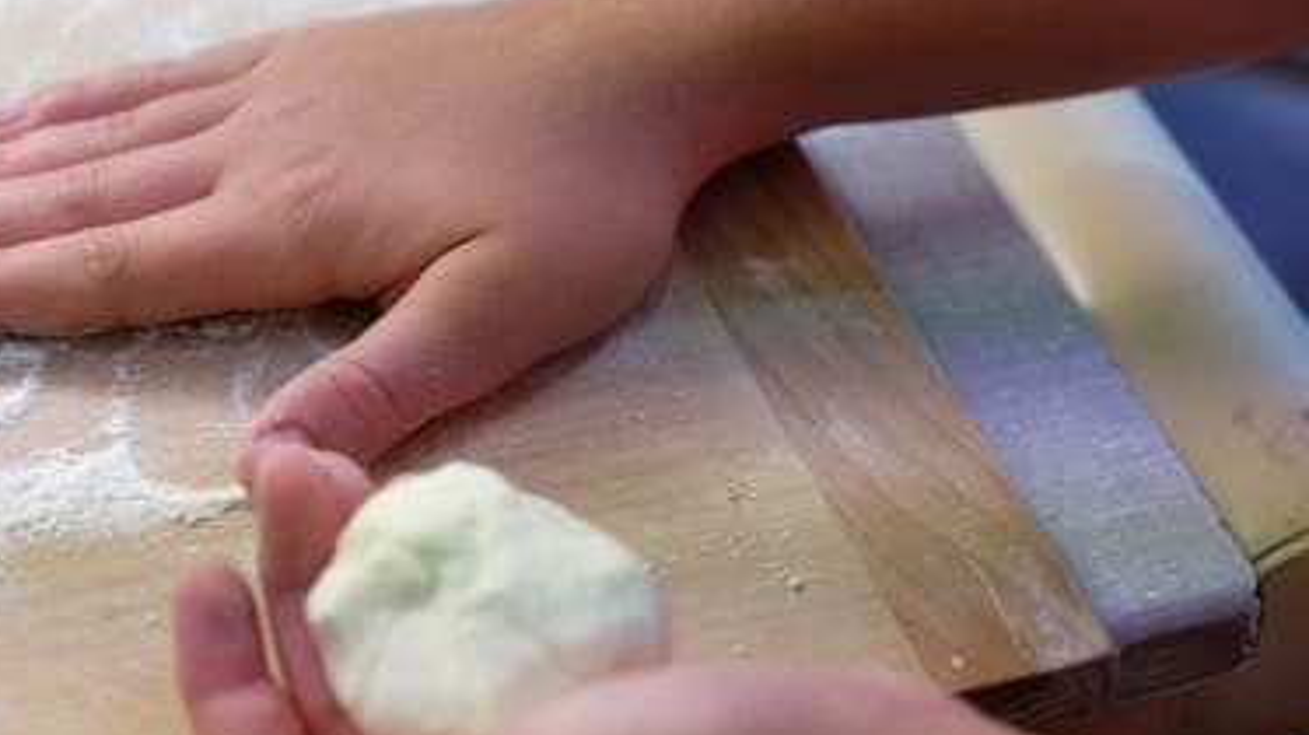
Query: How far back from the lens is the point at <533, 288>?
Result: Somewhere near 68.6 cm.
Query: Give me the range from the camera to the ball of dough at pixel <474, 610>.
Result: About 60.4 cm from the camera.
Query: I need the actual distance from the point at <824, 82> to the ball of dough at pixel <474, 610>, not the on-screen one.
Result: Approximately 19.1 cm.
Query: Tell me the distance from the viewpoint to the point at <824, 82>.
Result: Maybe 73.3 cm.
